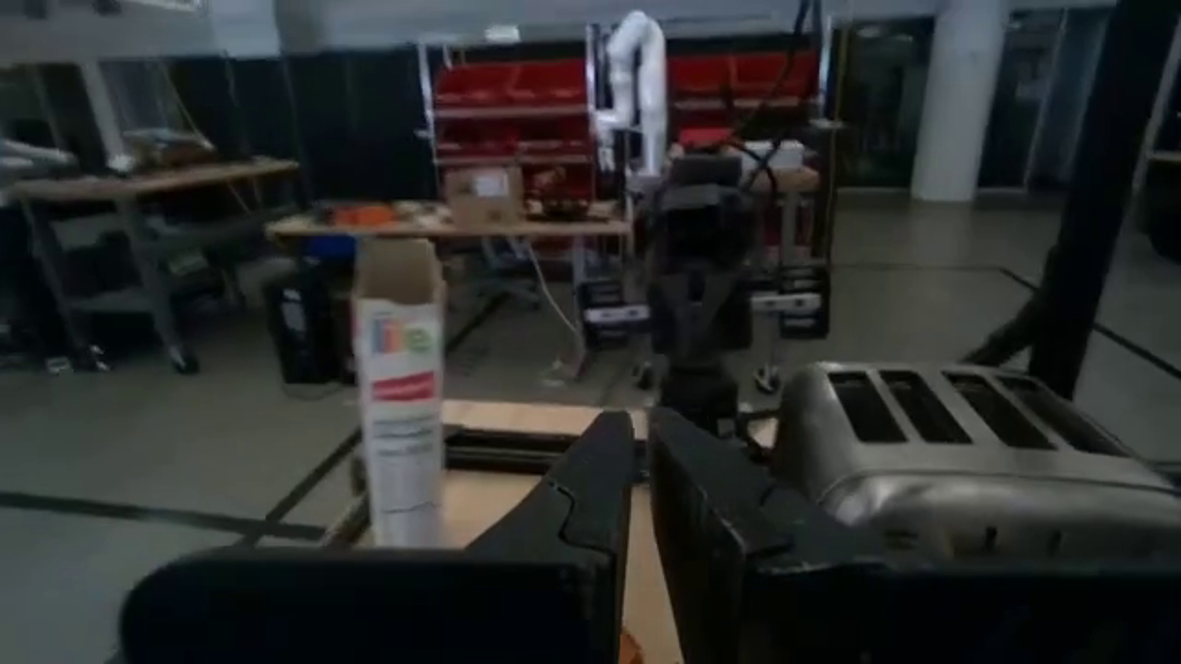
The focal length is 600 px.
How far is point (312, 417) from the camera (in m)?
2.833
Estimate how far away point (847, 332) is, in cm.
335.5
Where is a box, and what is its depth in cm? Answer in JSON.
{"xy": [403, 506], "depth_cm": 45.0}
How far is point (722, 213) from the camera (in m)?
0.432
